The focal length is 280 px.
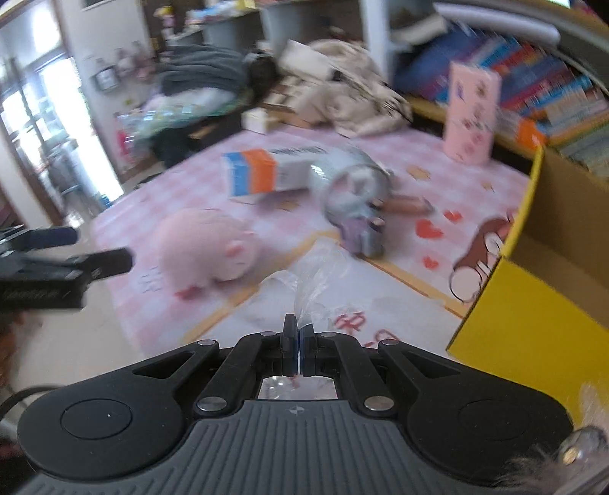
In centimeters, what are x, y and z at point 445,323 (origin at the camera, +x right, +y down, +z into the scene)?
(13.6, 6.2, 22.6)

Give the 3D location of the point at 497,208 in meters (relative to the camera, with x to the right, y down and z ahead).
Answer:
(0.279, -0.063, 0.315)

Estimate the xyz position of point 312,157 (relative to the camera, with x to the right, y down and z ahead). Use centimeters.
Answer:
(2.5, -12.8, 36.2)

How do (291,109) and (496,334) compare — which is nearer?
(496,334)

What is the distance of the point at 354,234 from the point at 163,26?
93.71 inches

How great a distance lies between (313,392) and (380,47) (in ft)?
1.92

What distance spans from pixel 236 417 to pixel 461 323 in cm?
18.4

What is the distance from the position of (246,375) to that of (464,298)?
0.24 metres

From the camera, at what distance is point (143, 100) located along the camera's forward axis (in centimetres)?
209.4

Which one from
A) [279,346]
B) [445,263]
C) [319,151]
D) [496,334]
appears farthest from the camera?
[319,151]

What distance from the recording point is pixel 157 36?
165.5 centimetres

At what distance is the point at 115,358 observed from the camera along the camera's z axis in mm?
1032

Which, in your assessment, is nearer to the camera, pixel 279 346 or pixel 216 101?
pixel 279 346

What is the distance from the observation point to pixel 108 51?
157.8 centimetres

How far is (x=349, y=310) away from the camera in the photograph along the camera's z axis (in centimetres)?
25.3

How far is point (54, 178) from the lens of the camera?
7.047 feet

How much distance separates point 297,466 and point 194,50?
773mm

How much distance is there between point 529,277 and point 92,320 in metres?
1.64

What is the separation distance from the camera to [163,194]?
453 millimetres

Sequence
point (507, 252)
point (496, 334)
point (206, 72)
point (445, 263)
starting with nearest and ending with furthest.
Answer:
1. point (507, 252)
2. point (496, 334)
3. point (445, 263)
4. point (206, 72)

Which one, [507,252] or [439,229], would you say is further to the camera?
[439,229]

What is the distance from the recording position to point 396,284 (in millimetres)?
264

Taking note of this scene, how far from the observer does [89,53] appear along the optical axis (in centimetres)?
147.3
